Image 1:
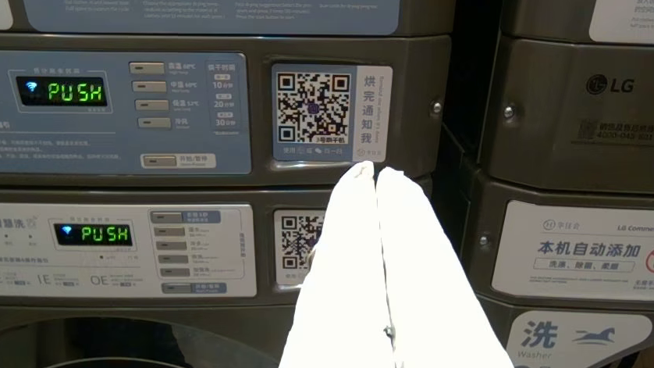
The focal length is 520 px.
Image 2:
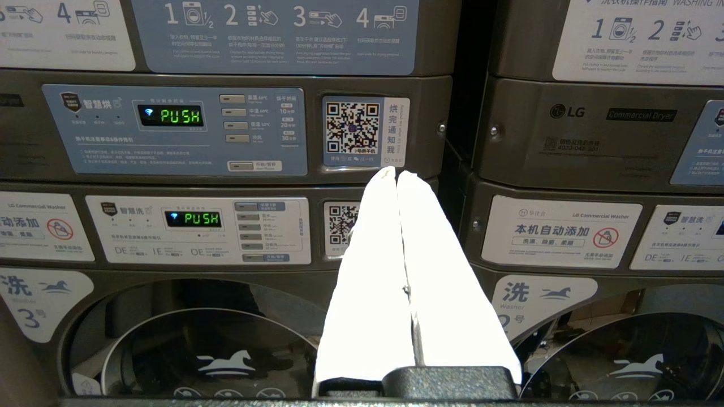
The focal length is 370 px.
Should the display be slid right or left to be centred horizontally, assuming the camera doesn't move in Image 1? right
